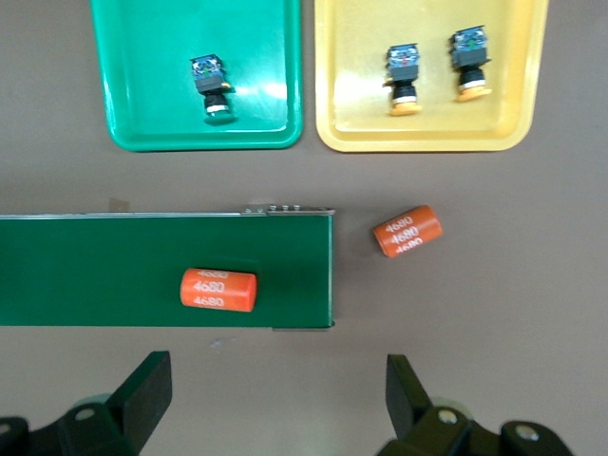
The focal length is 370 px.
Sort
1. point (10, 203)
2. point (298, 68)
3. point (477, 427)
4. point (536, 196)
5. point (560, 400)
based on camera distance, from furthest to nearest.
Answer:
point (560, 400) > point (10, 203) > point (536, 196) > point (298, 68) > point (477, 427)

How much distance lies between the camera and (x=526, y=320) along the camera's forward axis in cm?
54.4

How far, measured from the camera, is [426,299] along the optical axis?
54.3cm

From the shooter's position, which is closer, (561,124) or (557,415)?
(561,124)

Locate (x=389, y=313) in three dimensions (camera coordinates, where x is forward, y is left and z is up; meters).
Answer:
(0.551, -0.125, -0.126)

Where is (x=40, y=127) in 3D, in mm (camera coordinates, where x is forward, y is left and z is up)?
(502, 367, 141)

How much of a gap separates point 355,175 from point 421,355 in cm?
29.7

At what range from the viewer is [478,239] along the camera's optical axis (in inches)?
20.36

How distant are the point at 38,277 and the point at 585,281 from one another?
75.6cm

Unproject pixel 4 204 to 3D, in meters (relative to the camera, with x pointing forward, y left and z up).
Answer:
(0.532, 0.441, 0.037)

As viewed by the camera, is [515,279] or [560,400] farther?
[560,400]

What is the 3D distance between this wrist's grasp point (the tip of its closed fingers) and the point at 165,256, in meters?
0.346

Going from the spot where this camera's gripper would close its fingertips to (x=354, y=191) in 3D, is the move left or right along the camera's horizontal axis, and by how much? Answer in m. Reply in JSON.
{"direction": "right", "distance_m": 0.078}

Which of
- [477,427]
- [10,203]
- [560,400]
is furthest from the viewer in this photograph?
[560,400]

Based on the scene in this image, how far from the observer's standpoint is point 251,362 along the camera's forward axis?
58.0 centimetres

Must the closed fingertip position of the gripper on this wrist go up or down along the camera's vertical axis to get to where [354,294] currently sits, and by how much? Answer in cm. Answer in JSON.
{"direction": "down", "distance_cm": 3.6}

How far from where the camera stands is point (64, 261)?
47.0 cm

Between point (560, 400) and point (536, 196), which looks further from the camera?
point (560, 400)

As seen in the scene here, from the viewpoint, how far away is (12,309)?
0.489 m

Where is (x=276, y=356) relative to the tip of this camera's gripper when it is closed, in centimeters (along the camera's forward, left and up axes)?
(41.2, 3.5, -14.0)

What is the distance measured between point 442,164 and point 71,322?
1.778ft

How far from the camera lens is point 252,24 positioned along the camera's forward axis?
0.460 meters

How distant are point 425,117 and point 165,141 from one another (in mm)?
341

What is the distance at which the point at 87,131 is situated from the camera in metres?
0.501

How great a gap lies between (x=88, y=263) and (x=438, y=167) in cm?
47.7

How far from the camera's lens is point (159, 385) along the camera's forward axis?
0.138m

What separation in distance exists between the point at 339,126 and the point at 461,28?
0.622 feet
